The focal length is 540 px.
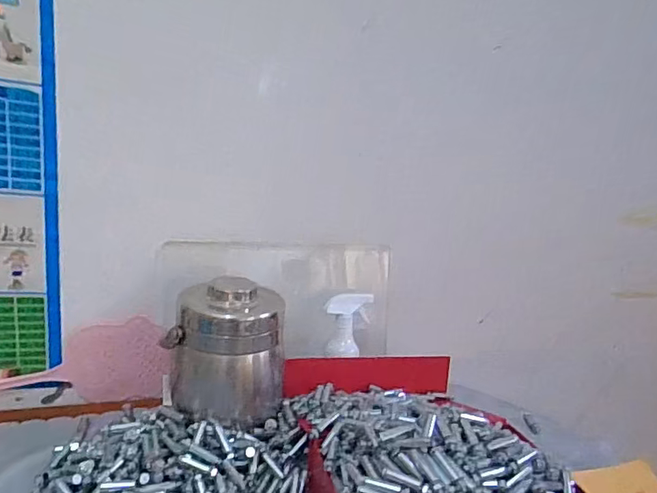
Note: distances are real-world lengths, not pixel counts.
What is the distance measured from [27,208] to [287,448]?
19.23 inches

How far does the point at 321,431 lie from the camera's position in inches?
26.75

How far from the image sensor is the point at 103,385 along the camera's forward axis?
86.9cm

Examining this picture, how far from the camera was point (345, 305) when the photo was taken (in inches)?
35.61

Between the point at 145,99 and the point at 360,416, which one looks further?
the point at 145,99

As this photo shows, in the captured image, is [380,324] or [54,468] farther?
[380,324]

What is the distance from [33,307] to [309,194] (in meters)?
0.470

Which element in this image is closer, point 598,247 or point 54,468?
point 54,468

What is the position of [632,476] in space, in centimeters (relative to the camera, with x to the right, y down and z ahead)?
(41.7, 31.7, 70.8)

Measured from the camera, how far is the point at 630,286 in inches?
50.33

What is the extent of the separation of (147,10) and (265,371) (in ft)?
1.772

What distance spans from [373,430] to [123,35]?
0.640m

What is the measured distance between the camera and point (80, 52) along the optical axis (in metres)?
0.768

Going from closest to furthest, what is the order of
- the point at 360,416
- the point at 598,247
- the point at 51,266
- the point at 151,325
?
the point at 360,416 → the point at 51,266 → the point at 151,325 → the point at 598,247

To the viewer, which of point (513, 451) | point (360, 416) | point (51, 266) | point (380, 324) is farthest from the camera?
point (380, 324)

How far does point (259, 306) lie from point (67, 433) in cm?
32.5

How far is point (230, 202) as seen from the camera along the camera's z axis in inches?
36.43

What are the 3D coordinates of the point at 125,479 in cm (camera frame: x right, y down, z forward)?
(-24.4, 28.3, 62.8)

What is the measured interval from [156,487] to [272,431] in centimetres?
16.7

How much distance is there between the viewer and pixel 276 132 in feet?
3.048

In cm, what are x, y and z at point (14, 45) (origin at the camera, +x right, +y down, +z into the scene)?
(-39.9, -24.9, 72.1)

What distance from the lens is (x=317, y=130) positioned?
951 millimetres

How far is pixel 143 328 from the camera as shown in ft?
2.866
